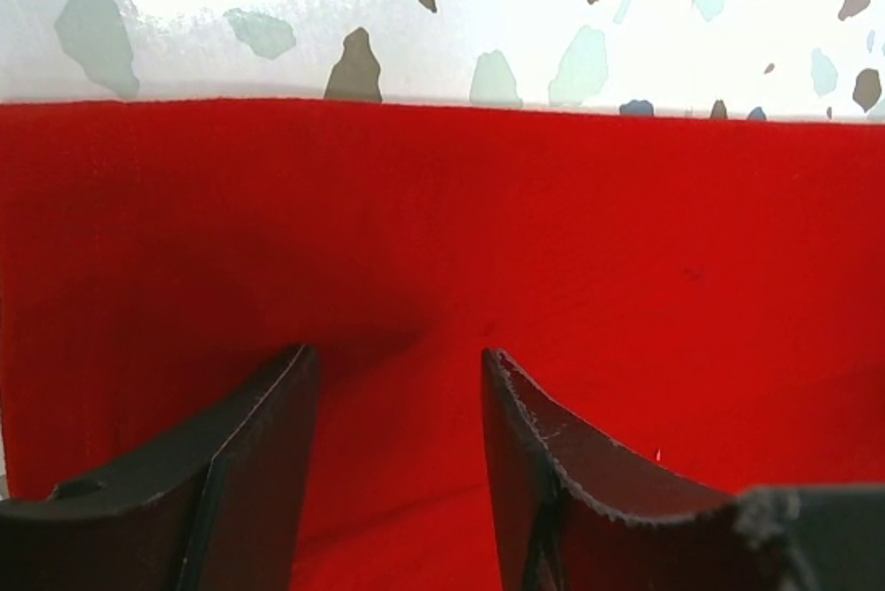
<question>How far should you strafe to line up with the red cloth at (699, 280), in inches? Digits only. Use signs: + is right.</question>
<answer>+3.9</answer>
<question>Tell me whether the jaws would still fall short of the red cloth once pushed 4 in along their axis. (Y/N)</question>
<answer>N</answer>
